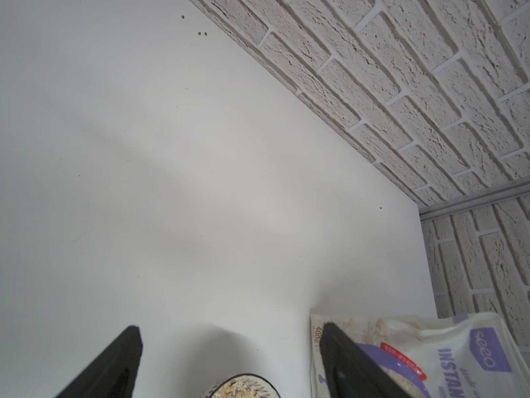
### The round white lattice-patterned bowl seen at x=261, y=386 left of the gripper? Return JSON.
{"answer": false}

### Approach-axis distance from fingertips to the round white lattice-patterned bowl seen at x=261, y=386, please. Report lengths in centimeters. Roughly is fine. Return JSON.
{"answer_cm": 6}

